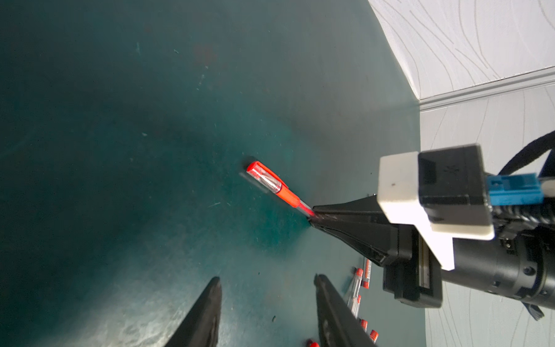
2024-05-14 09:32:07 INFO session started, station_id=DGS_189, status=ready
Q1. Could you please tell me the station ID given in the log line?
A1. The station ID is DGS_189.

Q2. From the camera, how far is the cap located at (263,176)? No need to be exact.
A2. Estimated at 174 millimetres.

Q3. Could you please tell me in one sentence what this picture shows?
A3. A black robotic gripper reaches in from the right to the end of a red pen-like object above a dark green surface, with another pair of gripper fingers at the bottom edge.

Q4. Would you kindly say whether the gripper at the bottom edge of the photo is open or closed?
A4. It is open.

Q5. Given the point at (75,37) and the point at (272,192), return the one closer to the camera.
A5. The point at (75,37) sits closer.

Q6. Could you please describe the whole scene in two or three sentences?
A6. A dark green surface fills much of the view, and a robot arm with black and white parts comes in from the right with its gripper at one end of a slim red object. Two dark fingers show at the bottom edge, and a few more red and clear or whitish objects lie near the lower right. Pale panels with thin curved lines are visible beyond the surface on the right.

